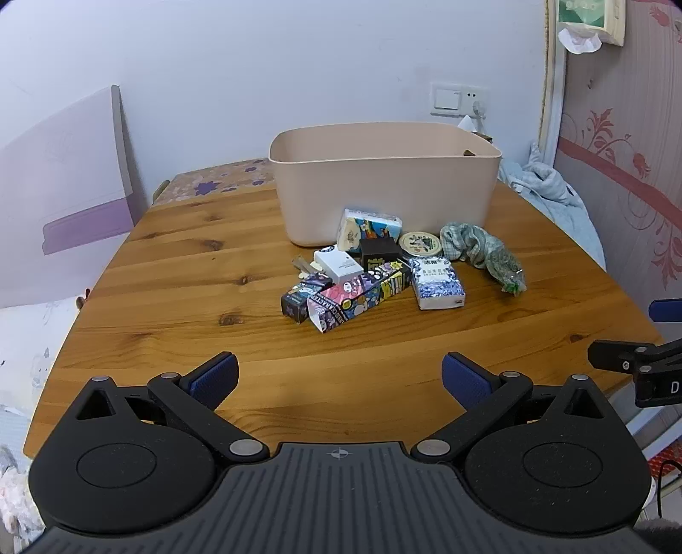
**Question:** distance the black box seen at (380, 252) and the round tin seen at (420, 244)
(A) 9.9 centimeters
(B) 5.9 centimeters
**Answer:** B

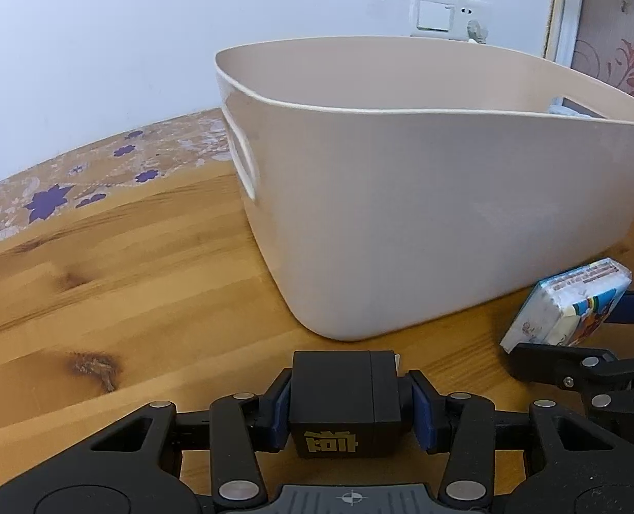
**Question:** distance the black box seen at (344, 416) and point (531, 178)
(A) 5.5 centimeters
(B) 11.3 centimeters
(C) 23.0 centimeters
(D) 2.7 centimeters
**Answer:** B

